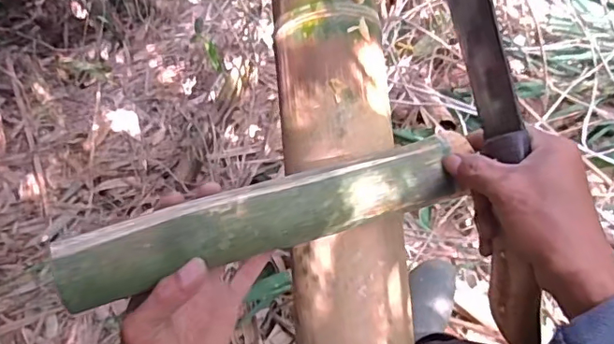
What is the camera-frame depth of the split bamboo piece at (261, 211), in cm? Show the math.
Edge pixels: (53, 278), (472, 148)
Actual size across the view ≈ 30.0 cm
Size in pixels = √((472 - 53)² + (278 - 148)²) = 439 px
Focal length ≈ 530 px
Distance = focal length · actual size / size in pixels = 530 · 30.0 / 439 = 36.2 cm
